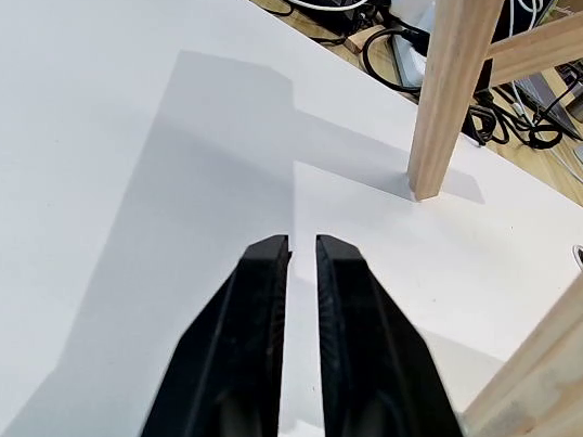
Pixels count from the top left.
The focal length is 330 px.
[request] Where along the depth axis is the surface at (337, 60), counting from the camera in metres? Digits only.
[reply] 0.358
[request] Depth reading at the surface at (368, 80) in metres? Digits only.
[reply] 0.367
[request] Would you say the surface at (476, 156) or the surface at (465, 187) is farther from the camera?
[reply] surface at (476, 156)
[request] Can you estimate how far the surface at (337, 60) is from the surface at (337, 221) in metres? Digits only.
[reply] 0.219
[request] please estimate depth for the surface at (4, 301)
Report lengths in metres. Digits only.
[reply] 0.121
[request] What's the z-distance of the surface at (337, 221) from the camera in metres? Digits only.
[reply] 0.221
